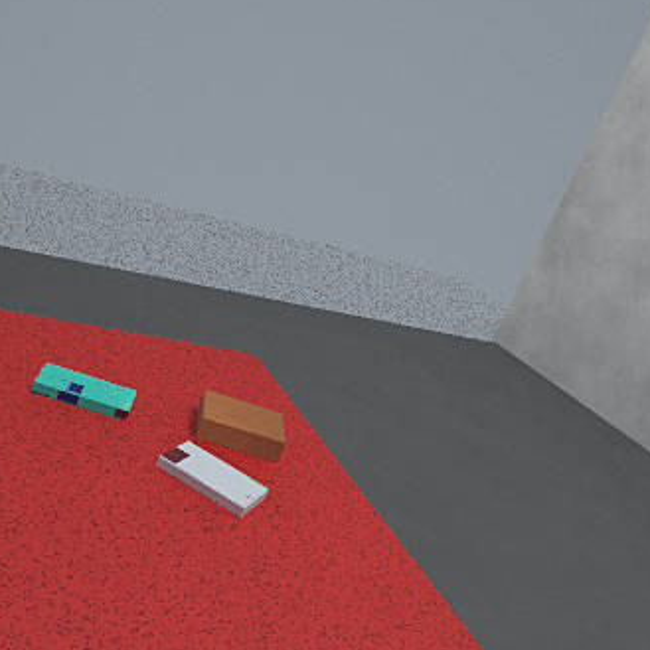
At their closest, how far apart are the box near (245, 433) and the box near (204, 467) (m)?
0.02

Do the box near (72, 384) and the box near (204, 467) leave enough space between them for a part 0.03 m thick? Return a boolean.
true

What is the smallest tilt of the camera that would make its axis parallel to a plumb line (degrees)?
74

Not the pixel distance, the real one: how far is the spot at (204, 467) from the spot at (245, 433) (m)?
0.05

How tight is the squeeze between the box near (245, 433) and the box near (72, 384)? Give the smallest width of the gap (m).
0.05

